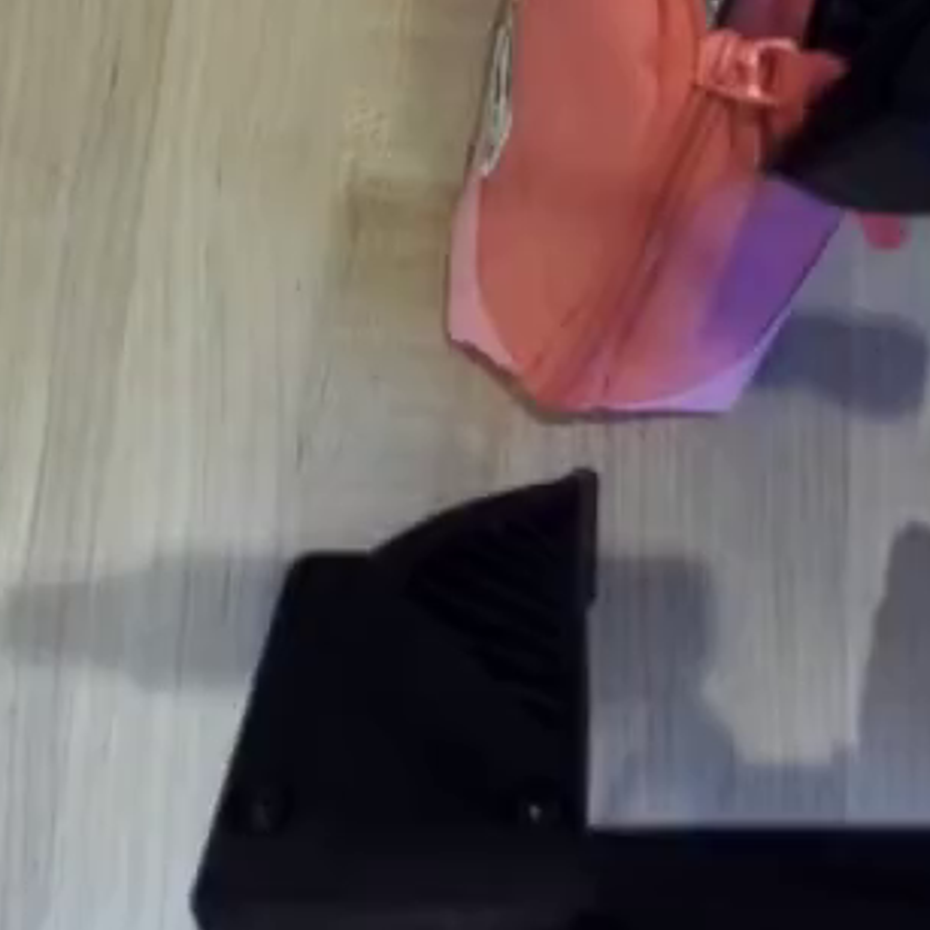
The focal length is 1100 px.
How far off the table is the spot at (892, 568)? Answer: ~0.0 cm
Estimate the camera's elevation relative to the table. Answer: ~26.9 cm
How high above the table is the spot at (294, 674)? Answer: ~15.6 cm
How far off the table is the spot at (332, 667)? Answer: ~15.6 cm
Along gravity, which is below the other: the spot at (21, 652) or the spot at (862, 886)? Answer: the spot at (21, 652)
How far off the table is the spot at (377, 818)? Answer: ~17.3 cm
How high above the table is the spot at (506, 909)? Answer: ~18.4 cm
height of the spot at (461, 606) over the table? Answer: ~15.0 cm
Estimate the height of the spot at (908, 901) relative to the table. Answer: ~19.4 cm
